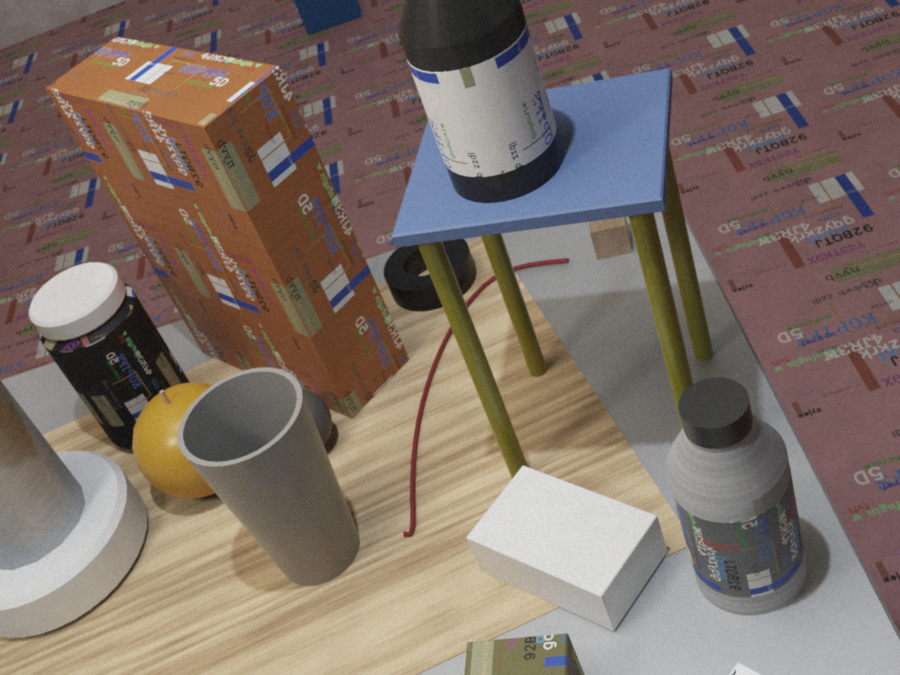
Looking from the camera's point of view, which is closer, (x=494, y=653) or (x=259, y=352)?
(x=494, y=653)

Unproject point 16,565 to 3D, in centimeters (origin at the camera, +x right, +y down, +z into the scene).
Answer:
(-25.0, 13.2, 69.0)

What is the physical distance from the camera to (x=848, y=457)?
57.83 inches

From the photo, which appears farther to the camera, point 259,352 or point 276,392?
point 259,352

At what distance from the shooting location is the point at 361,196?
7.332 feet

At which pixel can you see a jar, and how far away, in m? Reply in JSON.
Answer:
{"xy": [104, 345], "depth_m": 0.731}

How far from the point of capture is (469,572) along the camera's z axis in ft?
2.090

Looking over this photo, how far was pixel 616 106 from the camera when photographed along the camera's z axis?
57.7cm

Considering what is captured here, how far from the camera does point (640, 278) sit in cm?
77.1

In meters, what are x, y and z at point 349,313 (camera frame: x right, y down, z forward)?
(-0.061, -0.014, 0.727)

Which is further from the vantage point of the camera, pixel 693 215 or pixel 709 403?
pixel 693 215

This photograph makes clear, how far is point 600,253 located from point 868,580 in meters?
0.303

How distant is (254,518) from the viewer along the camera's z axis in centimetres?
61.7

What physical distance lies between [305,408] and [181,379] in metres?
0.211

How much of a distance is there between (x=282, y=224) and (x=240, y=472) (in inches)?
6.04

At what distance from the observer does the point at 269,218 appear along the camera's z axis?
26.01 inches

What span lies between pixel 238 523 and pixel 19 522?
0.123 metres

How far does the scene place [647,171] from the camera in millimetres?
531
